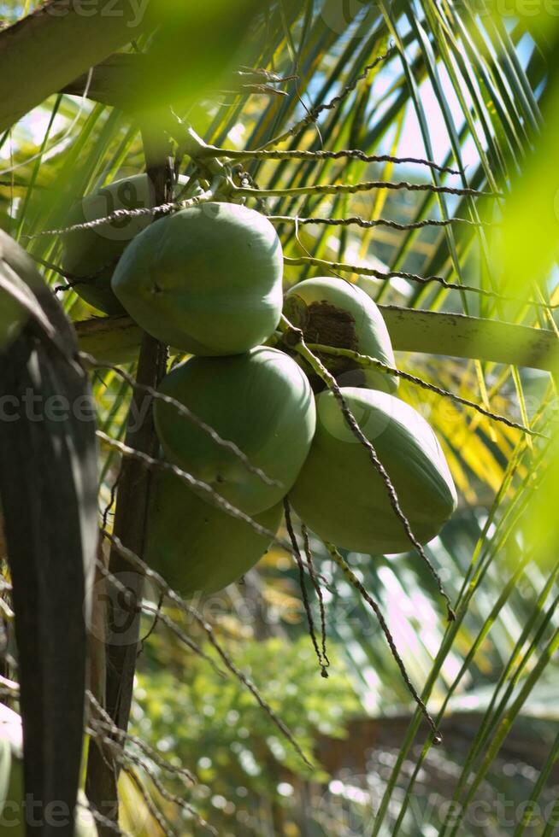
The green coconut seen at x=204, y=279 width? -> Approximately 0.7 ft
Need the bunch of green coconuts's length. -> Approximately 1.8 ft
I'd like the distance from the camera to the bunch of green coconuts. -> Approximately 5.7 ft
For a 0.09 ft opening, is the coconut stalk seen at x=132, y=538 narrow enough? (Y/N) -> N
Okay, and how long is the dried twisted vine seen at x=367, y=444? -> Approximately 1.4 ft
